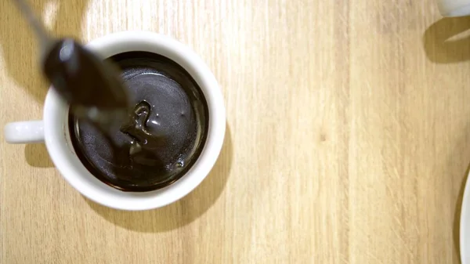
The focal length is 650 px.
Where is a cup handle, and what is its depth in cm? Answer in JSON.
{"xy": [24, 132], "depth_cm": 32.7}
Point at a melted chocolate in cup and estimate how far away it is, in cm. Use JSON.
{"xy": [147, 127], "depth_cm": 35.5}
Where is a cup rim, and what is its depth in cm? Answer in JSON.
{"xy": [99, 186], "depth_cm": 33.0}
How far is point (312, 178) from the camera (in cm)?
37.6
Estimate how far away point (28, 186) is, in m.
0.372
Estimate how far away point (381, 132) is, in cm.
38.1
